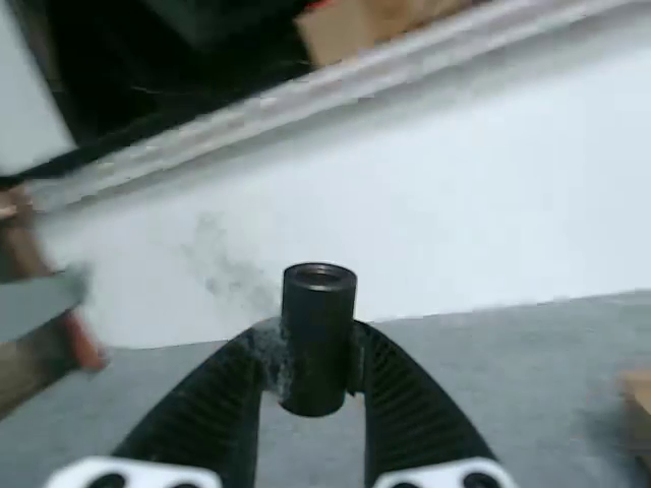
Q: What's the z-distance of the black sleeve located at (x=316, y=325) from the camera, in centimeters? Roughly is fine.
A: 11 centimeters
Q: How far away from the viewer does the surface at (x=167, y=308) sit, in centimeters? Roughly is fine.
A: 65 centimeters
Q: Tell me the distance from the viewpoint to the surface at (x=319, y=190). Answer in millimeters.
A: 495 millimeters
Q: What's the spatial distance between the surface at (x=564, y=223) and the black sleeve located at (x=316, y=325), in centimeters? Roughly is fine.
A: 37 centimeters
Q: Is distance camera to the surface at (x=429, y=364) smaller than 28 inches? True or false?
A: true
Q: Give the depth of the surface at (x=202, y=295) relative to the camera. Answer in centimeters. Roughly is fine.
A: 62 centimeters
